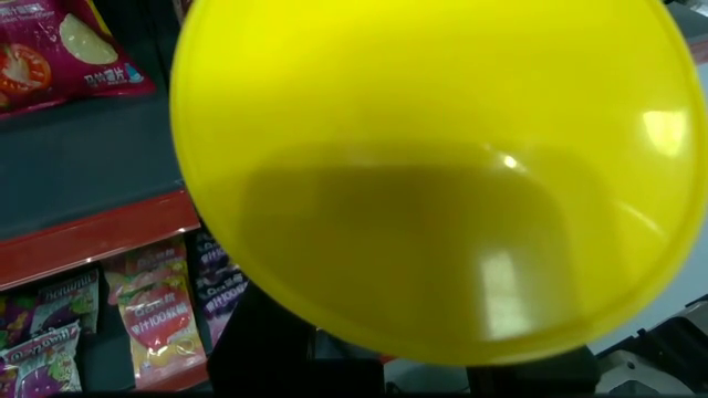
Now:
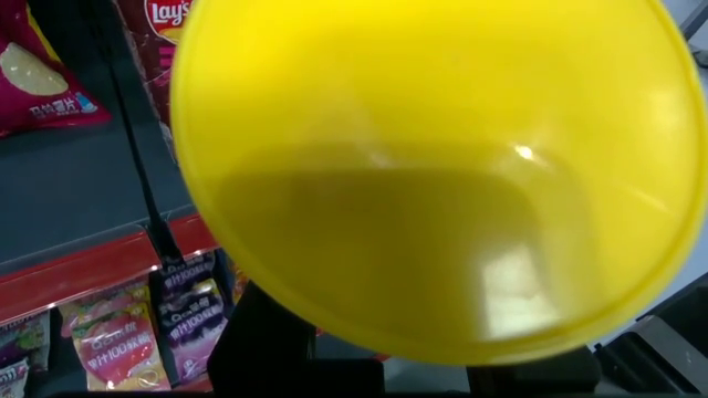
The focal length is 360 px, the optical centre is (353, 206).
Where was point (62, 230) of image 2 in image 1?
[111, 185]
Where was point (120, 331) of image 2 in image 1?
[159, 300]
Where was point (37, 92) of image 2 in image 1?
[90, 60]
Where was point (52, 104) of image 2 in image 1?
[104, 73]
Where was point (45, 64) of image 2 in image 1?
[98, 36]
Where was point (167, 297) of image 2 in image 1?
[203, 272]
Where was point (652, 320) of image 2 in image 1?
[703, 305]
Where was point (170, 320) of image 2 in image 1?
[206, 293]
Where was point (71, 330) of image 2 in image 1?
[117, 297]
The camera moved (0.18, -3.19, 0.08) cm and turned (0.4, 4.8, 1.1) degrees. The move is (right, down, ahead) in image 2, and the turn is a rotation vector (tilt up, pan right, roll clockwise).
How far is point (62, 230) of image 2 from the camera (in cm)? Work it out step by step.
In image 1: (111, 185)
Lens distortion: small
Without the rotation = (111, 185) rotated by (-0.4, -4.8, -1.1) degrees = (64, 192)
Shift in y = 192 − 230 = -38 px
Pixels from centre = 192 − 206 = -14 px
Depth = (focal length × move down − pixels from centre × move ahead) ÷ shift = (360 × (-3.19) − (-14) × 0.08) ÷ (-38) = (-1148.4 − (-1.12)) ÷ (-38) = -1147.28 ÷ (-38) = 30.2 cm
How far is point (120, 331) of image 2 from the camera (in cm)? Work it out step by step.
In image 1: (159, 300)
Lens distortion: small
Without the rotation = (159, 300) rotated by (-0.4, -4.8, -1.1) degrees = (120, 312)
Shift in y = 312 − 331 = -19 px
Pixels from centre = 312 − 206 = 106 px
Depth = (focal length × move down − pixels from centre × move ahead) ÷ shift = (360 × (-3.19) − 106 × 0.08) ÷ (-19) = (-1148.4 − 8.48) ÷ (-19) = -1156.88 ÷ (-19) = 60.9 cm
